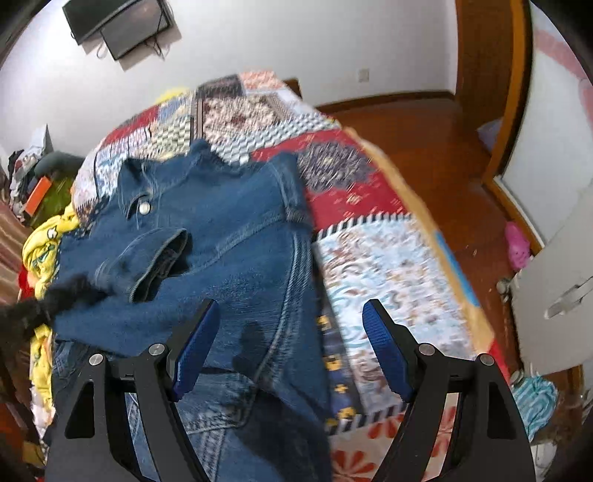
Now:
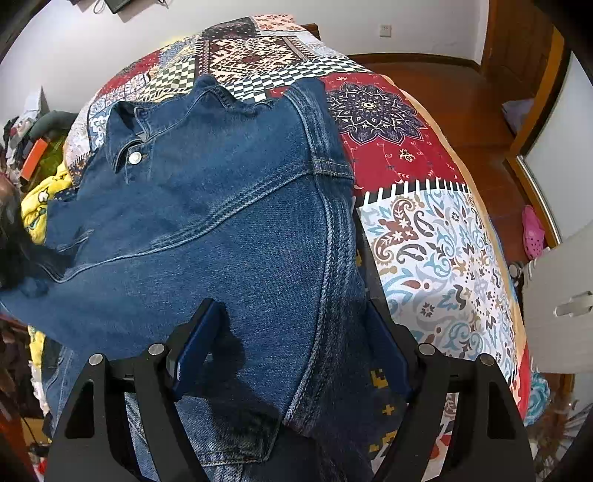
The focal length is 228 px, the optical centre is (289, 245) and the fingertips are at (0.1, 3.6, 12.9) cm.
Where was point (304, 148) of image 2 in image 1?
[280, 203]
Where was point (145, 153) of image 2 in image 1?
[153, 204]
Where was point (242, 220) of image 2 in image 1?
[231, 255]
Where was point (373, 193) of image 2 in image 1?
[325, 230]
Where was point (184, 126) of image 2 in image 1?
[184, 183]
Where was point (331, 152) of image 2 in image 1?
[299, 205]
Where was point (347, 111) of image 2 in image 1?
[311, 166]
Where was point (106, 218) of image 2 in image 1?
[118, 256]
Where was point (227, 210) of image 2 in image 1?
[219, 248]
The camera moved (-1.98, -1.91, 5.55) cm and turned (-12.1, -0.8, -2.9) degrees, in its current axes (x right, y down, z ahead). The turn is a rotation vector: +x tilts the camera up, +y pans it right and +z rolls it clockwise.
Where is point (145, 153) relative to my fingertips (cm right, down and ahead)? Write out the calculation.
Match in image 1: (153, 204)
Lens distortion: too large to triangulate
Depth by eye ≈ 21.7 cm
Right of the camera ≈ -17.2 cm
Down from the camera ≈ -11.0 cm
From the fingertips = (right, down, depth) − fingertips = (-17.2, -11.0, 21.7) − (0.1, 3.6, 12.9) = (-17.3, -14.6, 8.8) cm
Between the fingers? no
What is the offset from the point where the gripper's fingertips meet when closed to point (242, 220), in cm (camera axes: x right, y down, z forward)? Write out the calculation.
Match in image 1: (231, 255)
Lens distortion: small
Without the rotation = (231, 255) rotated by (12.1, 0.8, 2.9) degrees = (234, 204)
Parallax in y = 204 − 220 = -16 px
Pixels from centre = 204 − 245 = -41 px
Depth = (focal length × move down − pixels from centre × move ahead) / parallax = (228 × (-1.91) − (-41) × 5.55) / (-16) = (-435.48 − (-227.55)) / (-16) = -207.93 / (-16) = 13.0 cm
Right of the camera = (x − centre x) × depth / focal length = (242 − 289) × 13.0 / 228 = -2.7 cm
Down from the camera = (y − centre y) × depth / focal length = (220 − 245) × 13.0 / 228 = -1.4 cm
From the fingertips = (right, down, depth) − fingertips = (-2.7, -1.4, 13.0) − (0.1, 3.6, 12.9) = (-2.8, -5.0, 0.1) cm
Between the fingers? no
